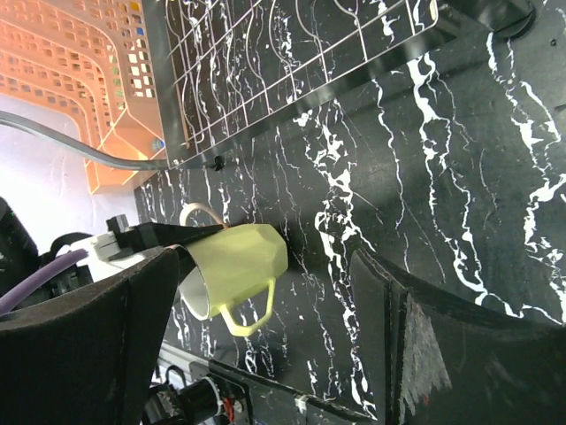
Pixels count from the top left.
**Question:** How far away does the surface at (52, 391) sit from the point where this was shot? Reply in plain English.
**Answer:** In camera coordinates, the surface at (52, 391) has a depth of 6.6 centimeters.

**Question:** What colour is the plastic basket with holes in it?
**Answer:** orange

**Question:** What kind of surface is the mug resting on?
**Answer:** a black marble-patterned surface

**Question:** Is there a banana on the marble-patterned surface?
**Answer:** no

